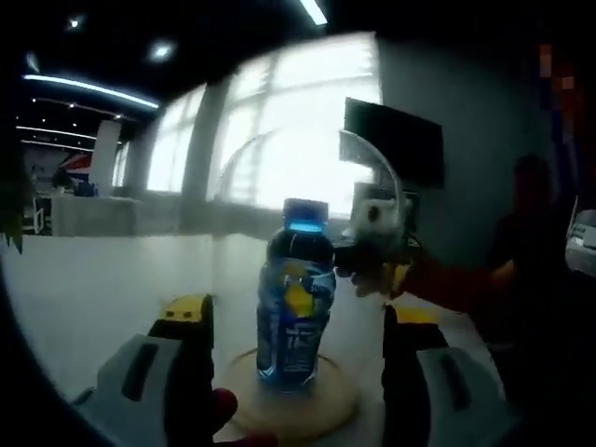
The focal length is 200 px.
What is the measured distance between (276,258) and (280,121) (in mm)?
1701

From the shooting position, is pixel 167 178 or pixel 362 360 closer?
pixel 362 360

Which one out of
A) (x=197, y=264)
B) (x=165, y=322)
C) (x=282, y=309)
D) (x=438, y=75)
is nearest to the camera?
(x=165, y=322)

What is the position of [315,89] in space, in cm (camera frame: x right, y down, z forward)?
(9.2, -110.9, 144.3)

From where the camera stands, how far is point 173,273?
0.490 m

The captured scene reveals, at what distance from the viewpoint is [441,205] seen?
0.983 metres

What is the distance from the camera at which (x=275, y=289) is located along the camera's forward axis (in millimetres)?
144

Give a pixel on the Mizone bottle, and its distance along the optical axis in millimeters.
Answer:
(294, 311), 142 millimeters

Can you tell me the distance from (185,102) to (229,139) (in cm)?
167.2

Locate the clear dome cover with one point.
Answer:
(377, 162)

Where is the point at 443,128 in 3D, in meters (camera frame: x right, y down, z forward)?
(0.925, -0.596, 0.972)

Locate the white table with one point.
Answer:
(84, 289)

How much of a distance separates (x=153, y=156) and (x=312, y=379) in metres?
4.182

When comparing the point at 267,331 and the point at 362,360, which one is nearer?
the point at 267,331

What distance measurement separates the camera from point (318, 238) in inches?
6.10

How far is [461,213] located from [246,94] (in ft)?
7.415

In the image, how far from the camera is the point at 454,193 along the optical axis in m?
0.939

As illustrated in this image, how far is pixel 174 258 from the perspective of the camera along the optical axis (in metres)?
0.609

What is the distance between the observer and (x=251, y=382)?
0.165 m

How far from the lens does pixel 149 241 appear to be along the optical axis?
27.36 inches
